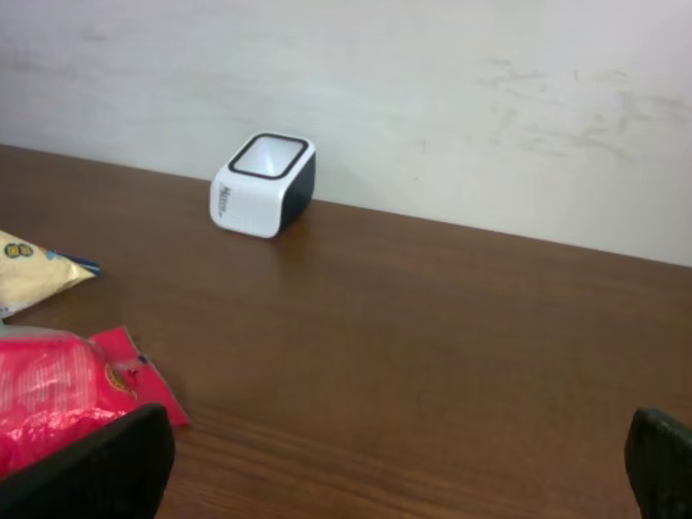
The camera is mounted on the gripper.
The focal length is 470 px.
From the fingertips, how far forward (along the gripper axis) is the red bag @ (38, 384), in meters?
0.137
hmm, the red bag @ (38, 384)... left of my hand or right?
left
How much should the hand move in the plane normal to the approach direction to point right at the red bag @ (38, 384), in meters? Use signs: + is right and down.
(-0.206, 0.104)
